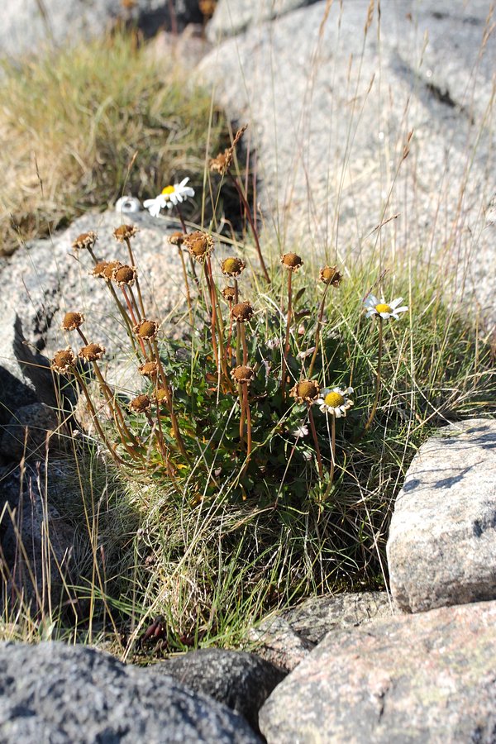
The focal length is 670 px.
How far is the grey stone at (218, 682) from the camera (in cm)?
185.5
